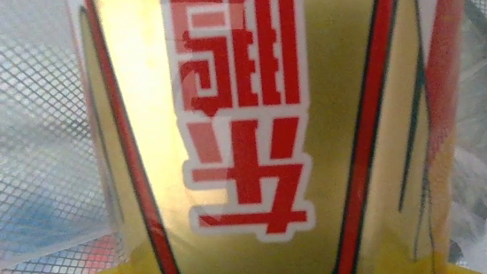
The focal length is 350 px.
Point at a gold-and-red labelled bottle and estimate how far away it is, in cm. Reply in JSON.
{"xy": [270, 71], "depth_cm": 5.1}
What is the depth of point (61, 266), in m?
0.238
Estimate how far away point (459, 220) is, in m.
0.224
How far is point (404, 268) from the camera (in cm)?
5.9
